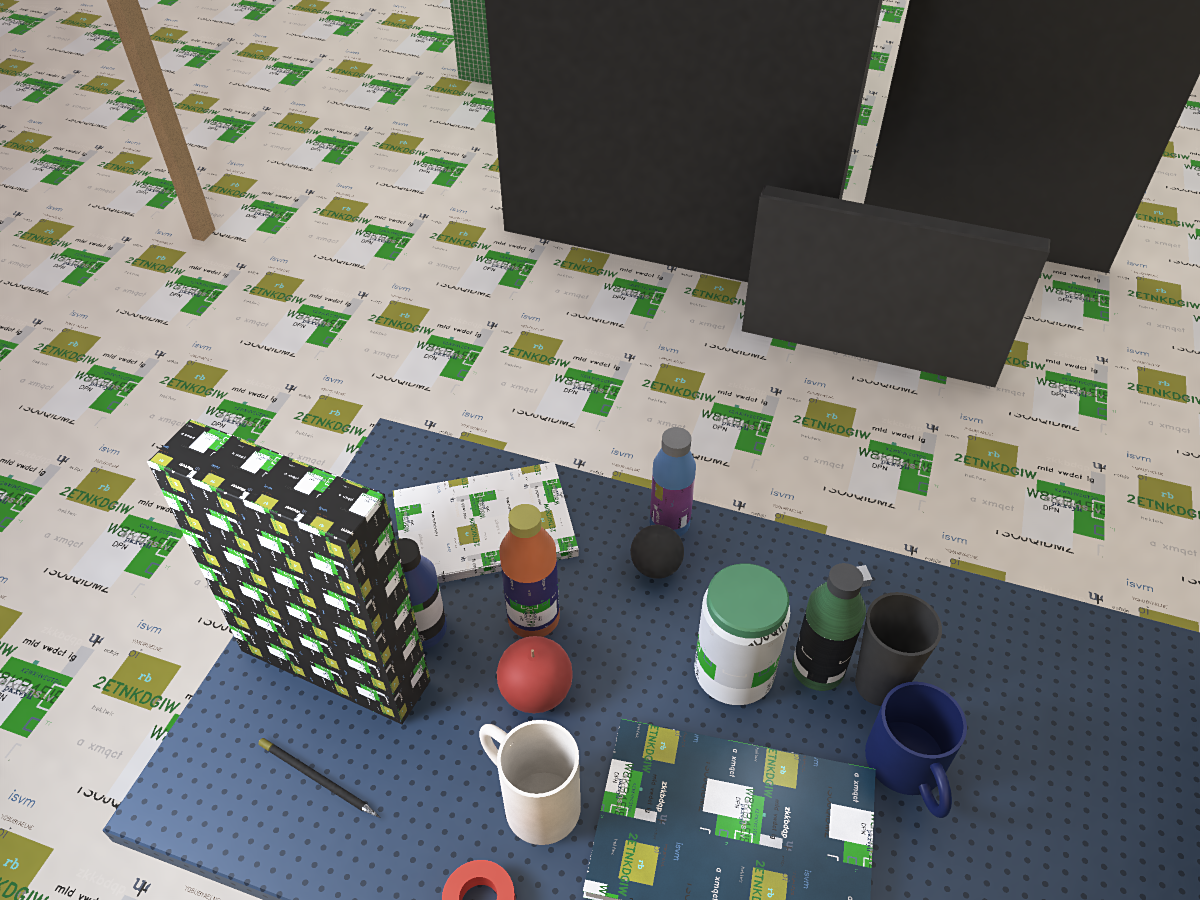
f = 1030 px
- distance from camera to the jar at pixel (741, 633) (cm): 90.2
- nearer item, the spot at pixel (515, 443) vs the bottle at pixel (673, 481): bottle at pixel (673, 481)
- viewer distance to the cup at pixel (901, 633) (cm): 98.2
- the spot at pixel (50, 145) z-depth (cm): 284.3
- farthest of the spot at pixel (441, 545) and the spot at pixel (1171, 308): spot at pixel (1171, 308)
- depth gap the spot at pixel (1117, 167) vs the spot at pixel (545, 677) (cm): 132.3
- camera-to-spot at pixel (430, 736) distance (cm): 97.5
